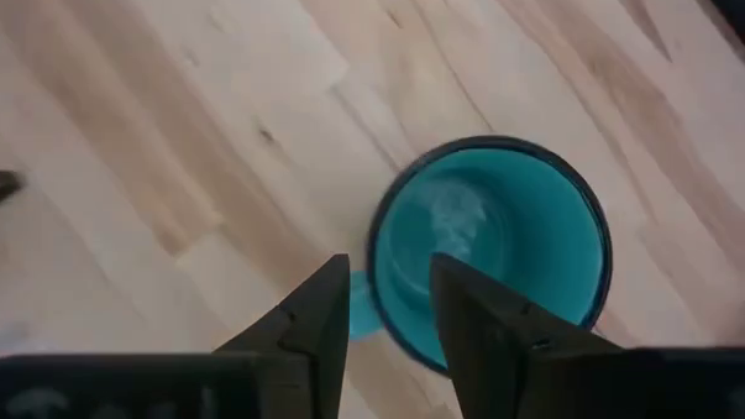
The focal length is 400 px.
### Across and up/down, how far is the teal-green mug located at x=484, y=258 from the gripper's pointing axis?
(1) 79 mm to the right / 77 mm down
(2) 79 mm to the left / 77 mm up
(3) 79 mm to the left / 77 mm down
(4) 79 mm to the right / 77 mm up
1

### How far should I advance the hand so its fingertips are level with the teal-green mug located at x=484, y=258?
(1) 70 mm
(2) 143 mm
2

